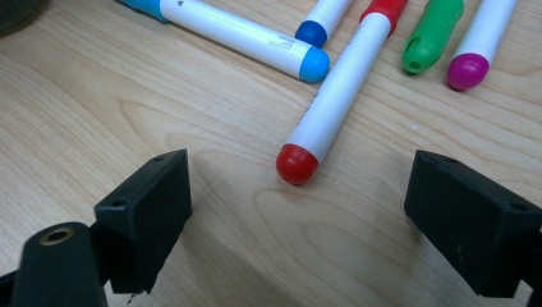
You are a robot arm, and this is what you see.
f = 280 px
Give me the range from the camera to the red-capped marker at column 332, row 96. Roughly 10.9 centimeters from the viewpoint.
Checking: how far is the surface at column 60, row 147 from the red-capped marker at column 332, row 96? 11.5 centimeters
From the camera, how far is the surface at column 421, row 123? 11.9 centimeters or so.
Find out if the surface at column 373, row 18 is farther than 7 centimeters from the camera yes
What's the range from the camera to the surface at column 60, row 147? 11.6 centimeters.
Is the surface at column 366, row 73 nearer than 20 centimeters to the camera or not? yes
